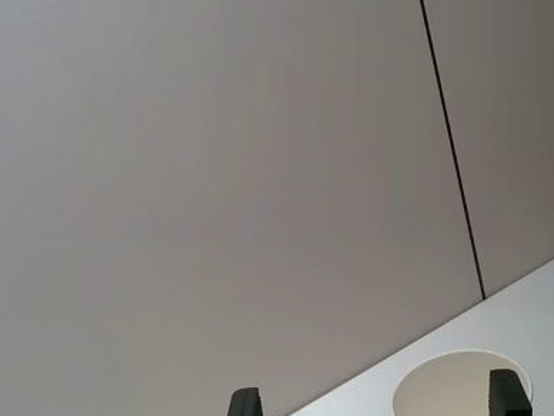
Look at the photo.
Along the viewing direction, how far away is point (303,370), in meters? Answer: 0.537 meters
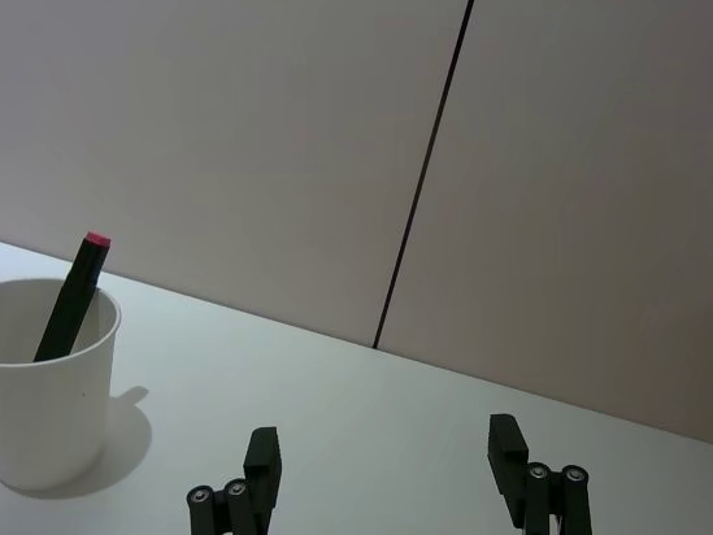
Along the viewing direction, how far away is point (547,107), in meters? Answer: 0.385 meters
